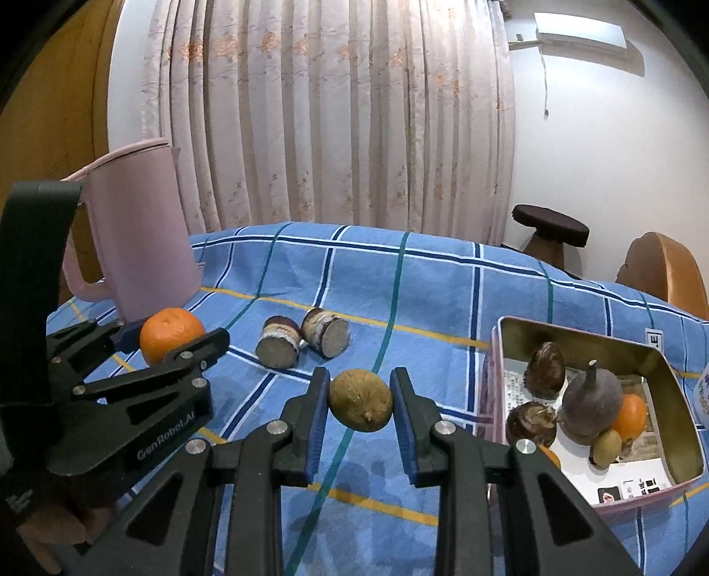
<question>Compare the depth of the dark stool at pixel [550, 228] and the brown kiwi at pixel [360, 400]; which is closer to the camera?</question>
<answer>That would be the brown kiwi.</answer>
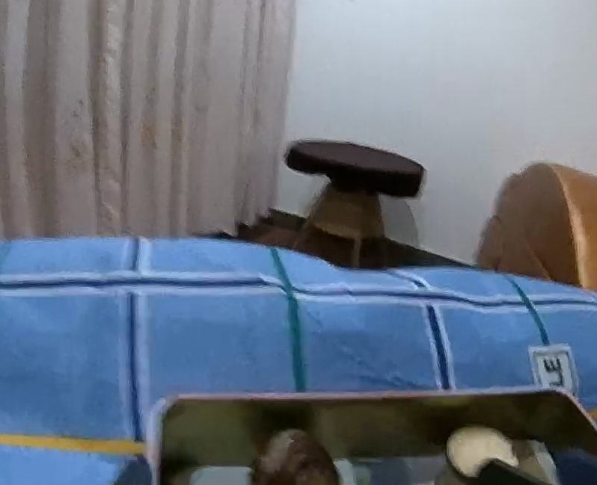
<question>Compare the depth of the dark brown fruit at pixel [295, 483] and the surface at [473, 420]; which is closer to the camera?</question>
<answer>That would be the dark brown fruit at pixel [295, 483].</answer>
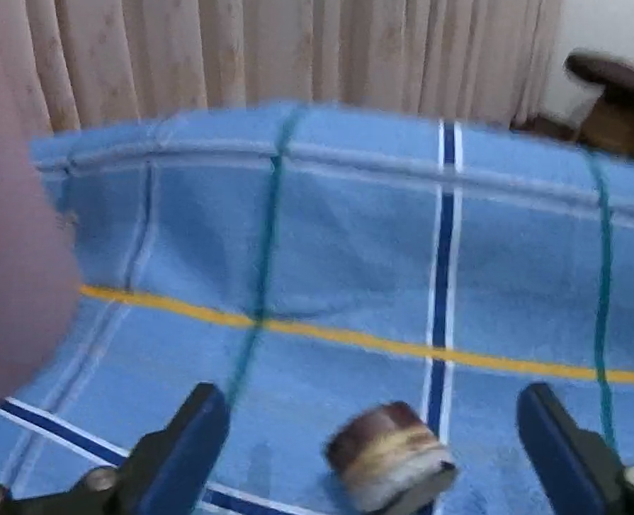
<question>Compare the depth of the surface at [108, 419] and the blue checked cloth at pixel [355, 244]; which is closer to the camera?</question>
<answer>That would be the surface at [108, 419].</answer>
